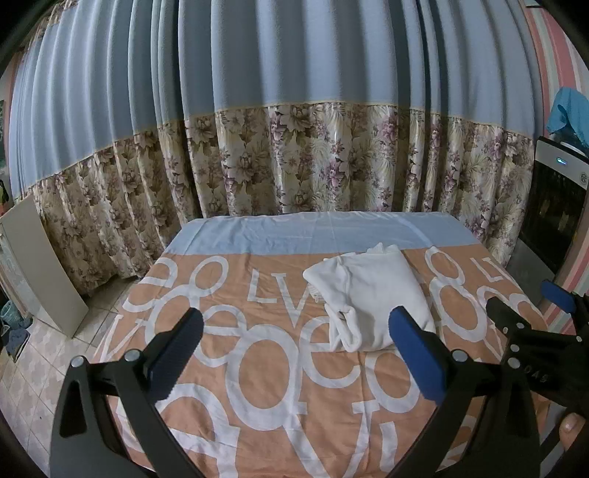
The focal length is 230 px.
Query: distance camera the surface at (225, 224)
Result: 746 mm
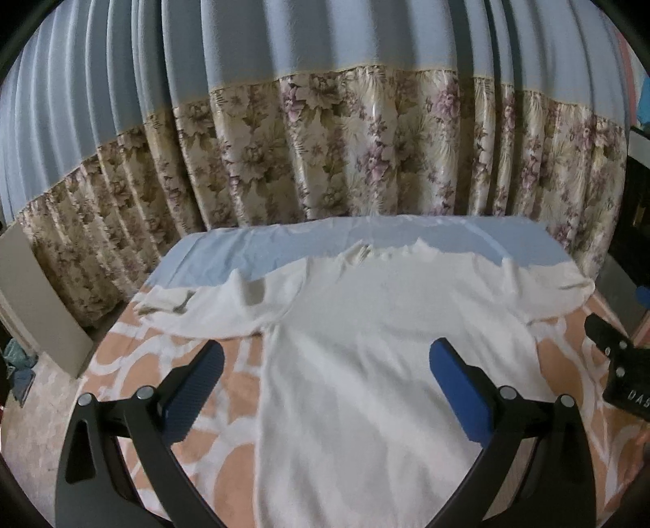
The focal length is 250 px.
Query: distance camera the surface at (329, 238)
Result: 546 mm
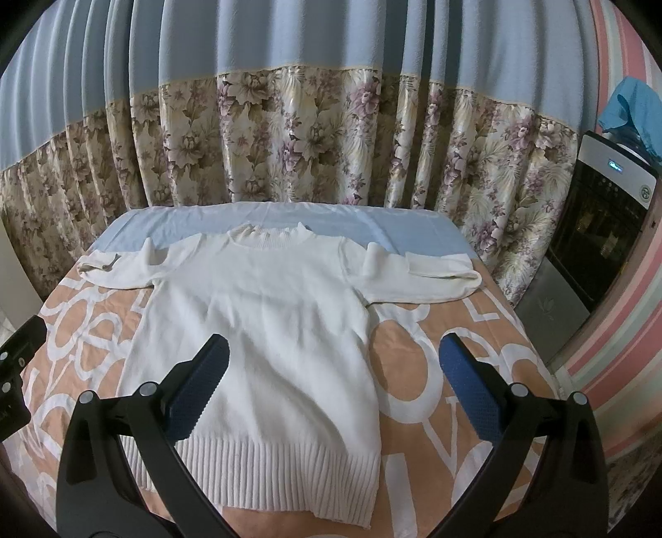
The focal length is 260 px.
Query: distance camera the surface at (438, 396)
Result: 279 mm
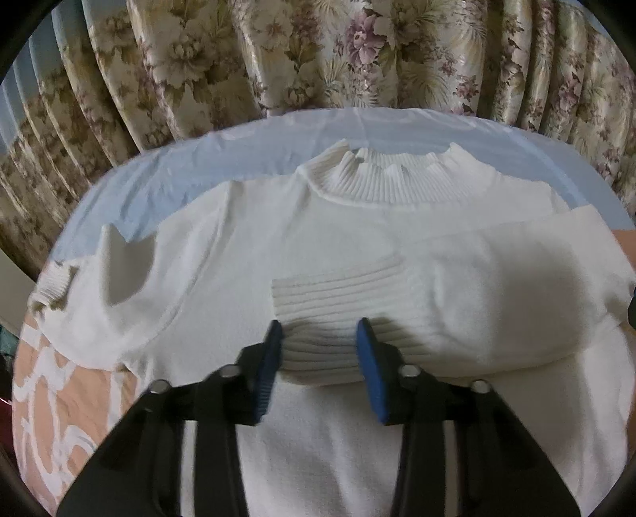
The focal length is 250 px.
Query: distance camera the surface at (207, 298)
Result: 147 mm
